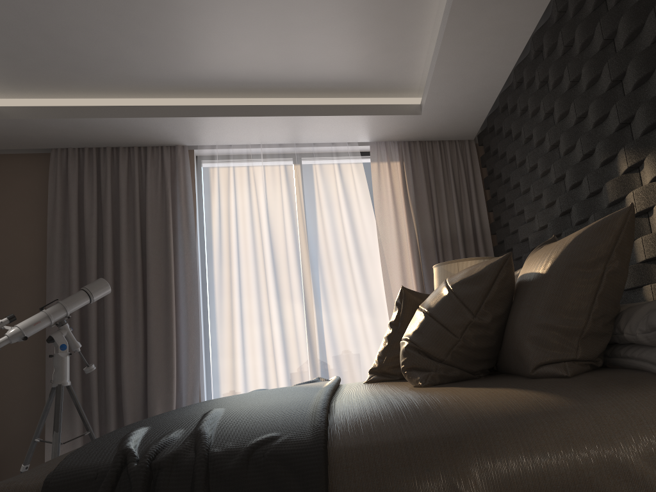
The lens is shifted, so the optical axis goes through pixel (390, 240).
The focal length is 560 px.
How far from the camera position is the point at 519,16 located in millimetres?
3172

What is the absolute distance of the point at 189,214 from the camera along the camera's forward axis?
14.4 feet

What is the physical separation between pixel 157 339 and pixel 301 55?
225 cm

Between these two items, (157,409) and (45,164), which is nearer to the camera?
(157,409)

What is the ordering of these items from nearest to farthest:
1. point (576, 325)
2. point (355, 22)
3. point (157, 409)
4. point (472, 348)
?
point (576, 325)
point (472, 348)
point (355, 22)
point (157, 409)

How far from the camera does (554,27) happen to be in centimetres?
308

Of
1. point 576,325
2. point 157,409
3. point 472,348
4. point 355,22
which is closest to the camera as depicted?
point 576,325

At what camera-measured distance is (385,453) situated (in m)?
1.18

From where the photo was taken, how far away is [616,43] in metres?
2.48

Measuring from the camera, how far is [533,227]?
379 cm

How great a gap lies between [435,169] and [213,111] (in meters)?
1.93

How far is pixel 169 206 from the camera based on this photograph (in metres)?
4.32

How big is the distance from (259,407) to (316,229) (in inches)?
124

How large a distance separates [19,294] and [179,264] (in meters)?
1.13

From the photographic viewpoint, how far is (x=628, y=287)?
2.49m

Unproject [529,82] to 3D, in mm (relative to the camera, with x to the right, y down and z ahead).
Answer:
(879, -995, 3547)

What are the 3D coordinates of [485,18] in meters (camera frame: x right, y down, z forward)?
(0.53, -1.24, 3.16)

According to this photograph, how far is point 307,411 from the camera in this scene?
53.9 inches

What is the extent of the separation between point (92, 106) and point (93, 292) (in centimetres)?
128

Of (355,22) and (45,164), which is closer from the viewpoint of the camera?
(355,22)

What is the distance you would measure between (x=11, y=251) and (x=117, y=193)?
84 centimetres

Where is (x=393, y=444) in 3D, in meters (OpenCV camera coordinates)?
(0.01, 0.43, 1.20)

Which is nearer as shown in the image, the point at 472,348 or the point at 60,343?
the point at 472,348
